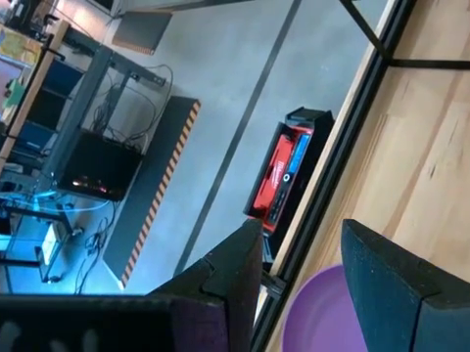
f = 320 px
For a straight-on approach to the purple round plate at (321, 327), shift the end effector 4.3cm to the right and 24.3cm down.
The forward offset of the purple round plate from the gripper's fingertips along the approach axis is 20.0cm.
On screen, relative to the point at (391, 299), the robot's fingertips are higher.
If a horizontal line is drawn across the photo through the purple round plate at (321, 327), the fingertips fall above it.
